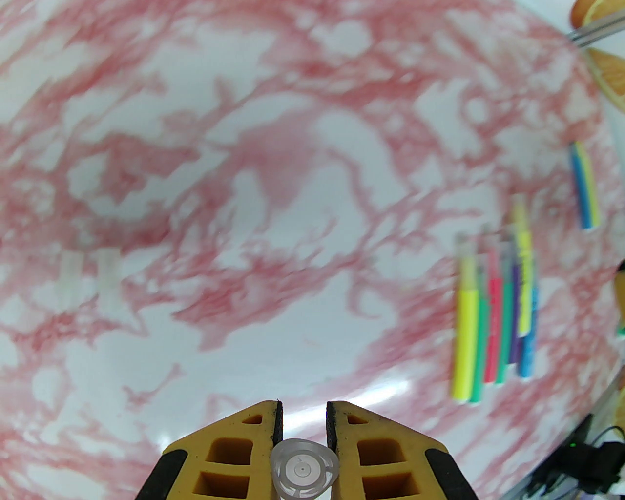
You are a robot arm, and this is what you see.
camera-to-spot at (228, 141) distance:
19cm
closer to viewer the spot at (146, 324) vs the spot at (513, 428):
the spot at (146, 324)
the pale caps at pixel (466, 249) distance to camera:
24cm
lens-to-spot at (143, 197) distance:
18cm
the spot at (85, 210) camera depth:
17cm
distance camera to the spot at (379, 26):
23cm
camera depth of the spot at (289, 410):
20cm
